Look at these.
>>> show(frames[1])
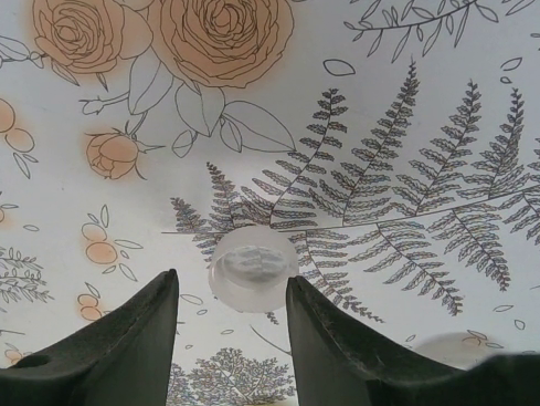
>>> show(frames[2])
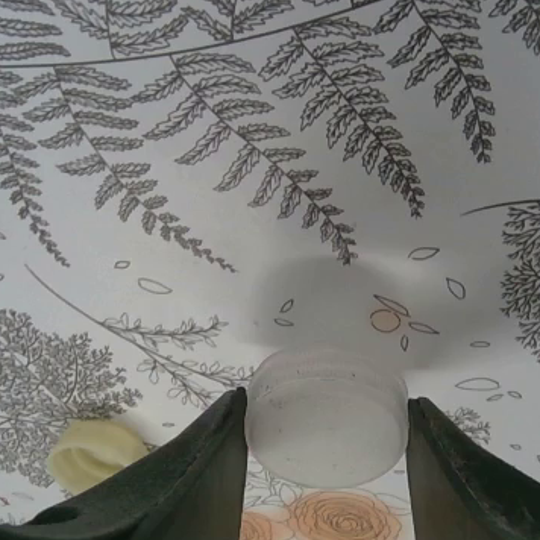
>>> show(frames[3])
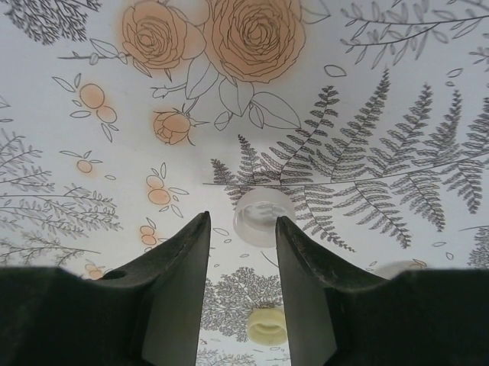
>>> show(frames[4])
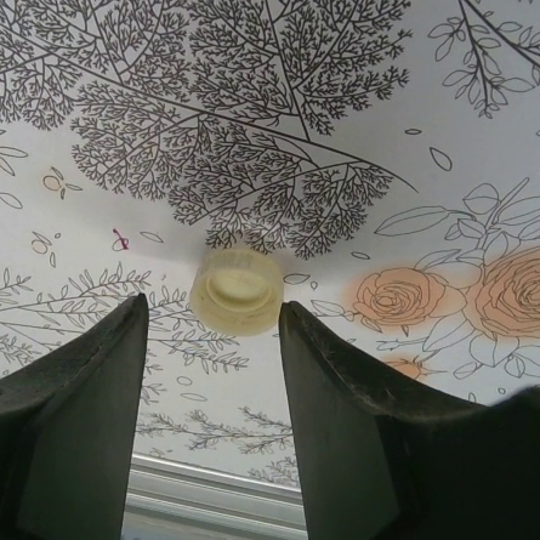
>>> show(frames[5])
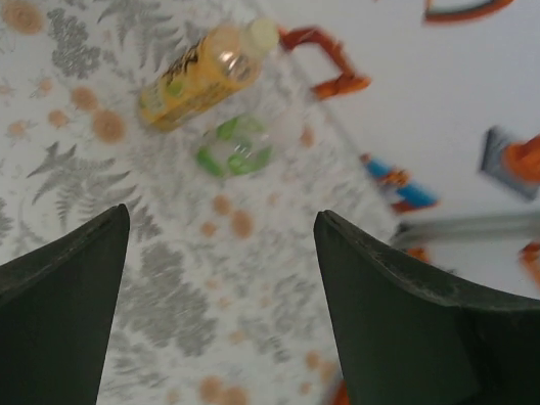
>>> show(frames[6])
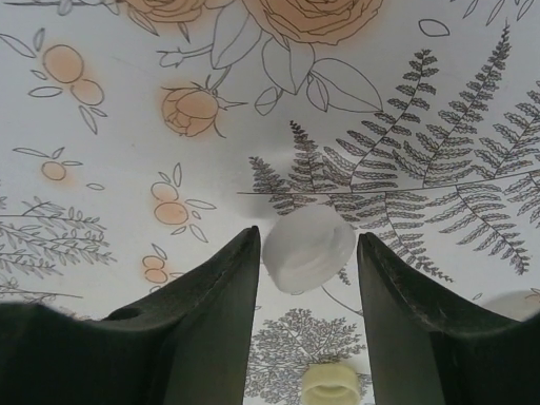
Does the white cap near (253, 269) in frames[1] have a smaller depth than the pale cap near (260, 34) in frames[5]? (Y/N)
Y
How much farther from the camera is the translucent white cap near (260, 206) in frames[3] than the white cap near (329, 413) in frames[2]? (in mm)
32
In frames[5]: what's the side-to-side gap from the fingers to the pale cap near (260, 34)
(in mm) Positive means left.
-30
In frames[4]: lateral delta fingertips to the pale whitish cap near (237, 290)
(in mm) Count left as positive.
-8
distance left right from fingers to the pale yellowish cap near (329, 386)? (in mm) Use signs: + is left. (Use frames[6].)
-11
